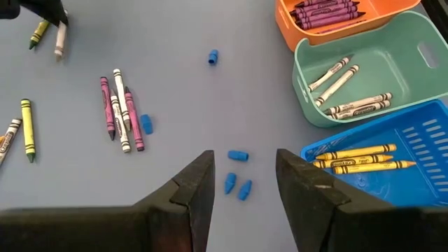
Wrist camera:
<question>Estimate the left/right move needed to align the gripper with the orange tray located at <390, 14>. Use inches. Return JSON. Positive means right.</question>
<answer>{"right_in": 6.9}</answer>
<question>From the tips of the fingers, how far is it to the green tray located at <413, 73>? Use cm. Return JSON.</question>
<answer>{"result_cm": 28.2}</answer>
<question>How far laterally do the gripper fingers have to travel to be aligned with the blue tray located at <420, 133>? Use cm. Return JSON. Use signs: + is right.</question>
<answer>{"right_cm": 20.7}</answer>
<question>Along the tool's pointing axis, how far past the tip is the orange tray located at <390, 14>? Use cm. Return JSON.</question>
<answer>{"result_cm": 17.9}</answer>
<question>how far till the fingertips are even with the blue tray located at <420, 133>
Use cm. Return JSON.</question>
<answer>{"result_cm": 13.4}</answer>
